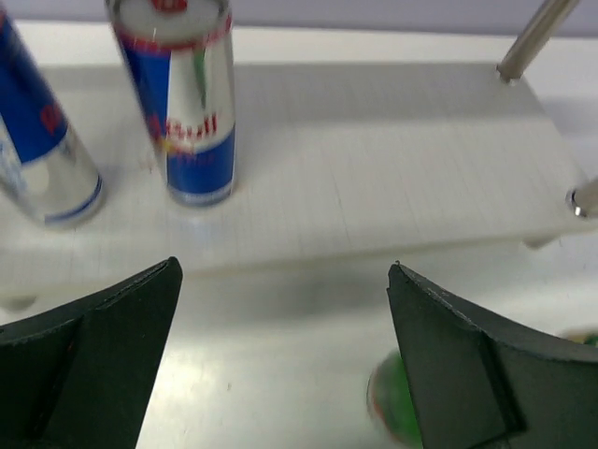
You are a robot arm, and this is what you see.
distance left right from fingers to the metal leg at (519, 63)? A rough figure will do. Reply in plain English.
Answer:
22 cm to the right, more or less.
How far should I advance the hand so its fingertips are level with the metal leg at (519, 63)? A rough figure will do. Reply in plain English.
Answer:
27 cm along the approach axis.
